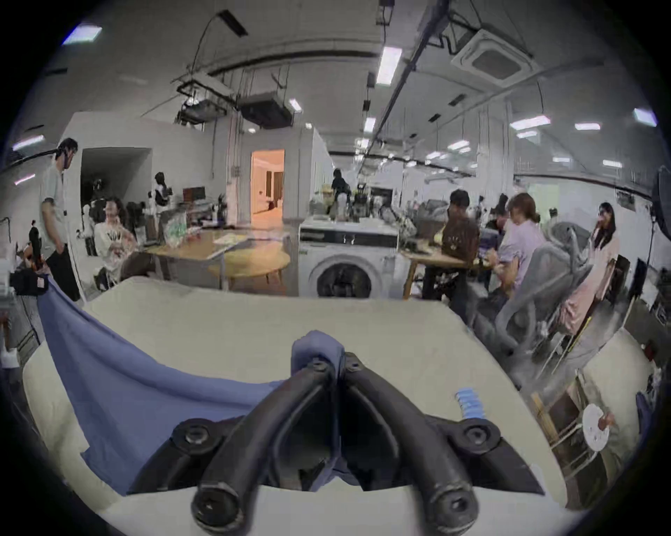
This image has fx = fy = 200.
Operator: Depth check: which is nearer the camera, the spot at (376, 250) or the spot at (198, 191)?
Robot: The spot at (376, 250).
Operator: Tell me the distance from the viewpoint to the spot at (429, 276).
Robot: ~1.85m.
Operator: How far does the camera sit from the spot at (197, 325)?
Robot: ~0.63m.
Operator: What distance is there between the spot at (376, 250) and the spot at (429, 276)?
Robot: ~1.02m.
